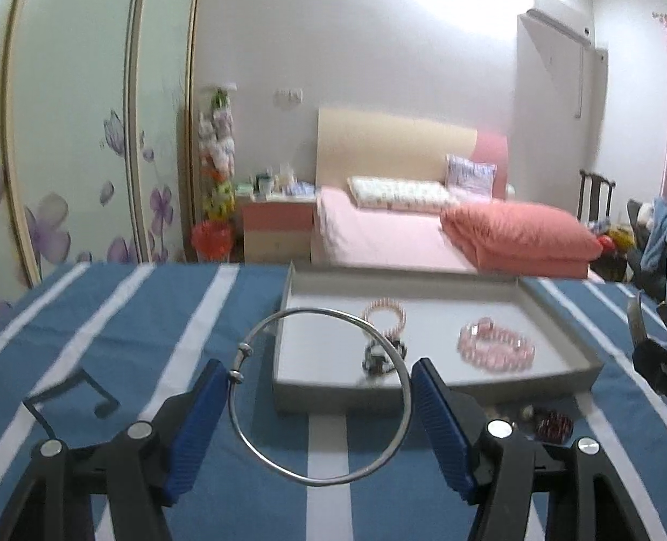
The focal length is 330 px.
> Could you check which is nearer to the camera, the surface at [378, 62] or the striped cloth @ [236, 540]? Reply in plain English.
The striped cloth @ [236, 540], by the look of it.
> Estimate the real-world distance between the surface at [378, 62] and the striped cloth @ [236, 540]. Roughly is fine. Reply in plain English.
I get 8ft.
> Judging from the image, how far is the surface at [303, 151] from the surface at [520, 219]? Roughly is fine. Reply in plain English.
About 5ft apart.
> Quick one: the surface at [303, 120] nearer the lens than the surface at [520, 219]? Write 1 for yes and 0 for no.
0
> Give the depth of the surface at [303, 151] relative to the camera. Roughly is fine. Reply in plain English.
Close to 7ft.
